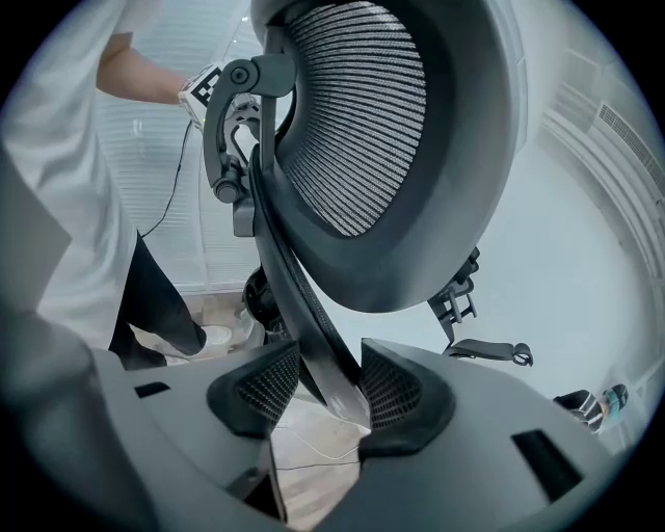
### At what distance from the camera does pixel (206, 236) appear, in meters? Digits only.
0.594

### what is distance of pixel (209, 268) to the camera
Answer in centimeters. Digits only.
72.5

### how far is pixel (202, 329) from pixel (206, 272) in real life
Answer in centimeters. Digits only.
32.9

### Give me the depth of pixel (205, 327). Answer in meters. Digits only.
0.735

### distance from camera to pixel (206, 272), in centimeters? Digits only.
73.5

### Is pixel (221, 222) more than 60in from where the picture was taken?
No

